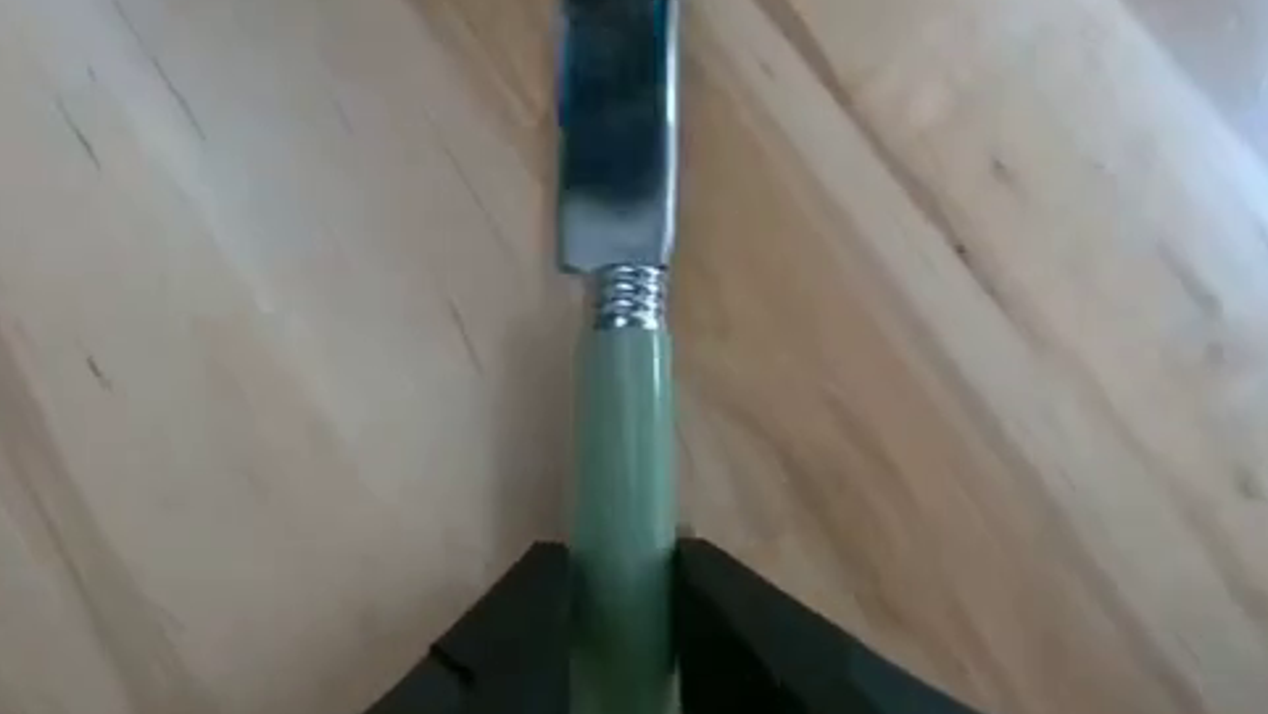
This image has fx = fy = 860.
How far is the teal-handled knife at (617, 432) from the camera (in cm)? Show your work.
True size ≈ 1.2 cm
Opposite edges: (578, 432), (673, 432)
Size in the image = 673 − 578 = 95 px
Distance from the camera = focal length × true size / size in the image = 860 × 1.2 / 95 = 10.9 cm
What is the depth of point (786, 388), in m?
0.12
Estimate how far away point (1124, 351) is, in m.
0.12
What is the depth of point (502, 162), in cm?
12.8
